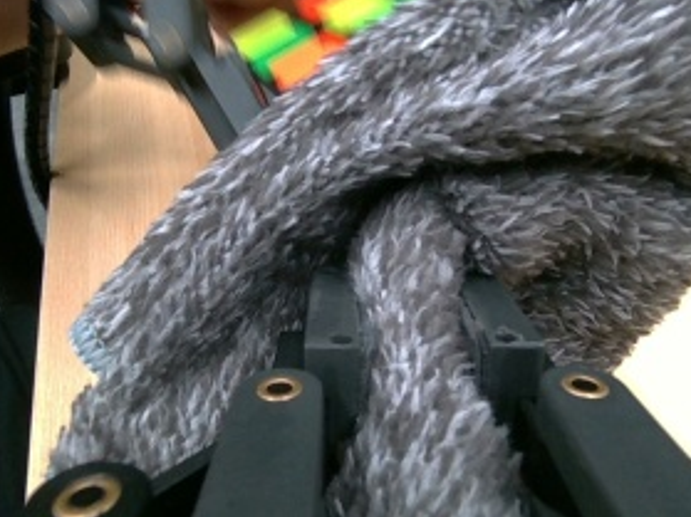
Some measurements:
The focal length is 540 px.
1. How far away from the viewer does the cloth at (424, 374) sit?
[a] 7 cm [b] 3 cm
a
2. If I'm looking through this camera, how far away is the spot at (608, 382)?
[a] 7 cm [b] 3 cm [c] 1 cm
a
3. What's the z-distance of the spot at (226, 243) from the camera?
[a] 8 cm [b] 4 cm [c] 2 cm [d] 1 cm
a
